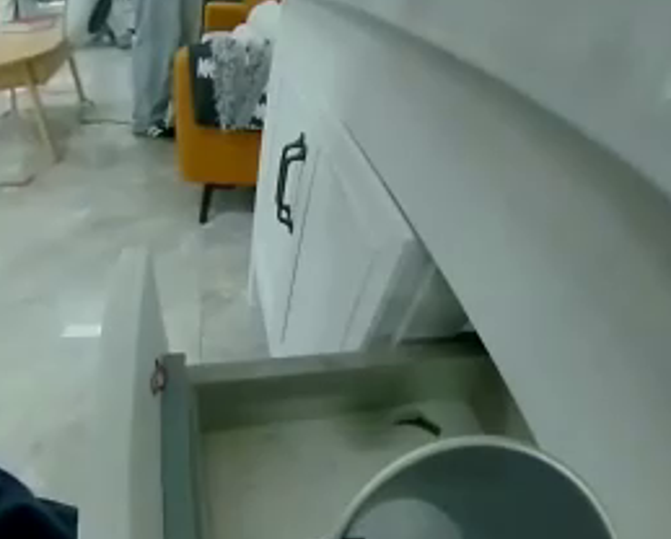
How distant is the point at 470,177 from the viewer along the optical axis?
0.175 metres

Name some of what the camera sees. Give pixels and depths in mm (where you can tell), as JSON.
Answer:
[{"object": "white cup", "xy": [493, 511], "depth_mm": 108}, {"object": "open drawer", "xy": [301, 413], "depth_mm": 258}, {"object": "wooden stool", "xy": [6, 66]}]

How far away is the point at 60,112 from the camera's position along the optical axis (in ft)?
6.181

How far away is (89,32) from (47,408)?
11.557ft

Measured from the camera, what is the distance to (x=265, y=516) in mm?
207

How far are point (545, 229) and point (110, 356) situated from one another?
0.554ft

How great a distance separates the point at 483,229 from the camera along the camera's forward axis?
0.545ft

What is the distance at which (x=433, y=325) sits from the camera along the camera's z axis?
280 millimetres

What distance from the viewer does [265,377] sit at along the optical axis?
0.740 feet

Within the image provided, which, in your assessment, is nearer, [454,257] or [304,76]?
[454,257]

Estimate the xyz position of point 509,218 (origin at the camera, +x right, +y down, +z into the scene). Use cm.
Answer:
(7.0, -2.2, 15.0)

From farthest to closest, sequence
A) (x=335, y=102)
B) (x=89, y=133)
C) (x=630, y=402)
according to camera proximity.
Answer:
(x=89, y=133) → (x=335, y=102) → (x=630, y=402)

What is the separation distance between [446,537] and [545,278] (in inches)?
3.93

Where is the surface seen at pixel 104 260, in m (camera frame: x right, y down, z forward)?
(-0.722, -0.048, 1.125)

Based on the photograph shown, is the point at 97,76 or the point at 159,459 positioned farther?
the point at 97,76

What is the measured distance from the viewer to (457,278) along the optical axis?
18.8 centimetres

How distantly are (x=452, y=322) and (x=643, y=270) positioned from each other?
0.643ft

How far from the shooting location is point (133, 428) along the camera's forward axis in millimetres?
119
